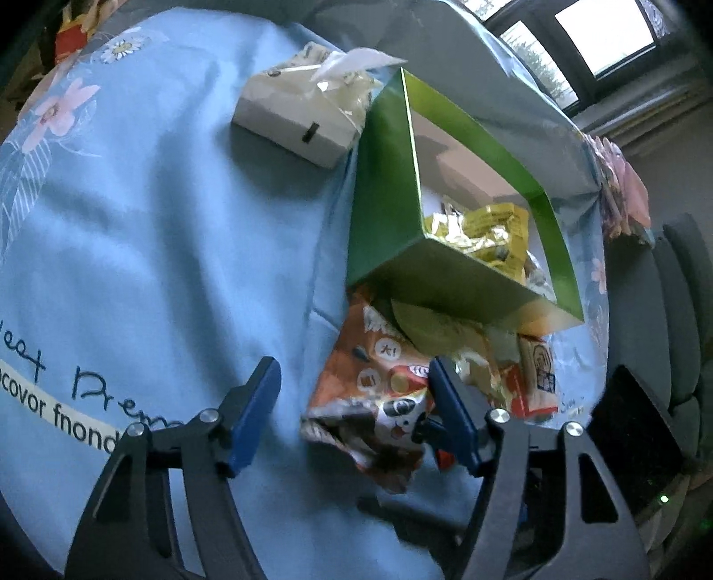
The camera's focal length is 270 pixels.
proximity winner the spot at (510, 279) vs the spot at (253, 412):
The spot at (253, 412)
measured depth of the spot at (460, 125):
240 mm
relative depth the spot at (259, 313) wrt the spot at (416, 397):
24 mm
the spot at (214, 240) compared to the spot at (134, 306), nearer:
The spot at (134, 306)
the spot at (460, 125) / the spot at (416, 397) distance:
275 mm
